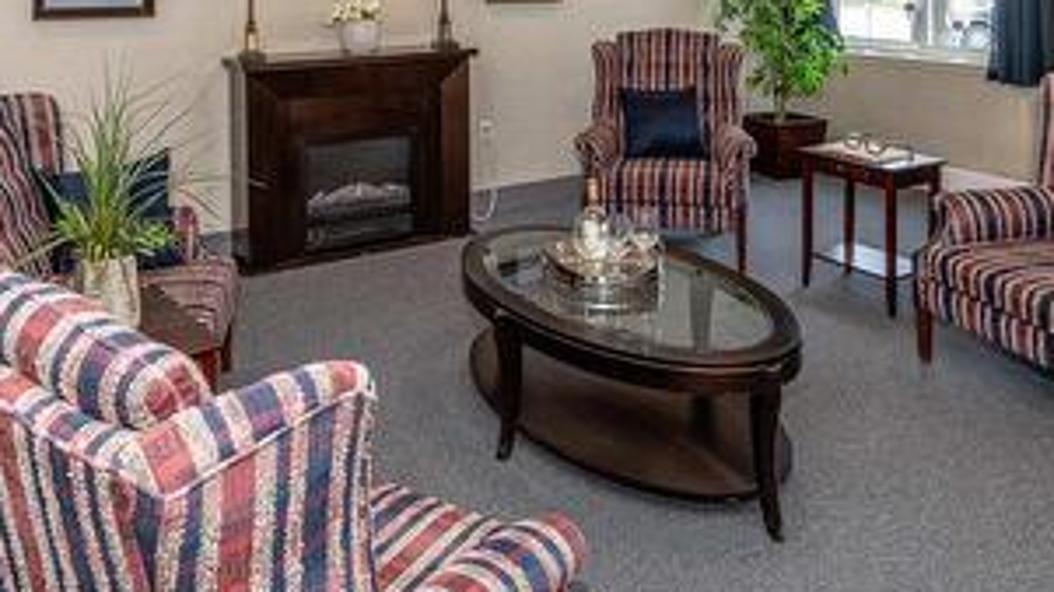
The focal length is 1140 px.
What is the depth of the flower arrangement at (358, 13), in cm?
589.8
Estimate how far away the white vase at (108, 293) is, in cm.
284.6
